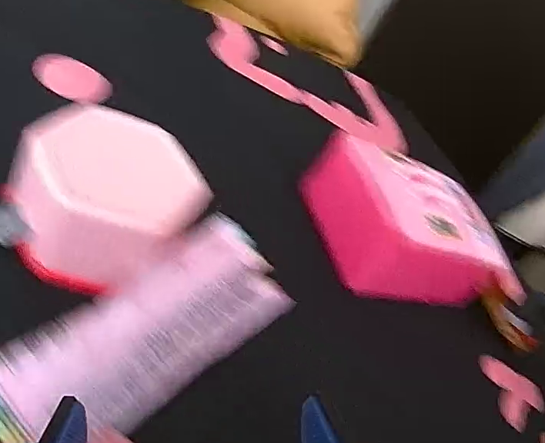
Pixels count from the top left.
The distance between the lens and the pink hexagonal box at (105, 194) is 14 centimetres.
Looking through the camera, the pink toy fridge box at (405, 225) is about 21 centimetres away.
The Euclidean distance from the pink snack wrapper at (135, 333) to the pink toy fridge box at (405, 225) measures 13 centimetres.
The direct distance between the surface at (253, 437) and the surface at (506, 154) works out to 54 centimetres.
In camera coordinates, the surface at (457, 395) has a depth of 23 centimetres.
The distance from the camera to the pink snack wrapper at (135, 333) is 15 centimetres.
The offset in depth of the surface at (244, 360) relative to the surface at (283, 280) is -4 centimetres.
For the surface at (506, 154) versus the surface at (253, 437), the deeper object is the surface at (506, 154).
